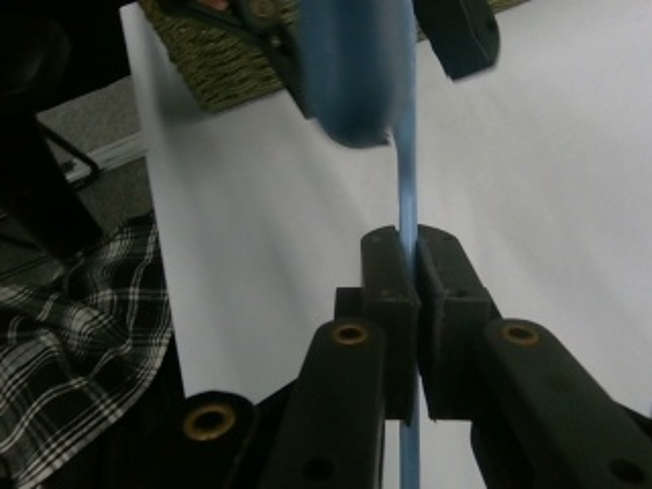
Find which of the surface at (98, 327) and the surface at (243, 251) lies farther from the camera. -> the surface at (98, 327)
I'd like the distance from the camera to the surface at (485, 219). (Unit: m) -> roughly 0.269 meters
Which is the more faraway one, the surface at (634, 453) or the surface at (139, 339)? -> the surface at (139, 339)
